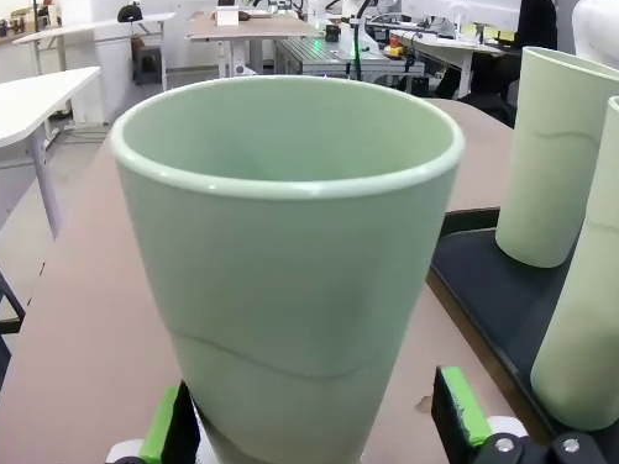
The camera is separated from the spot at pixel (493, 47) by 2.00 meters.
The distance between the camera and the spot at pixel (552, 19) comes out to 2.33 meters.
Of the spot at pixel (54, 449) and the spot at pixel (15, 53), the one with the larger depth is the spot at pixel (15, 53).
The camera is separated from the spot at pixel (334, 83) by 0.14 meters.
The distance separating the spot at pixel (11, 338) and the spot at pixel (334, 83) is roughly 1.66 meters.
Measured from the camera, the farther of the spot at pixel (19, 31) and the spot at pixel (11, 338) is the spot at pixel (19, 31).
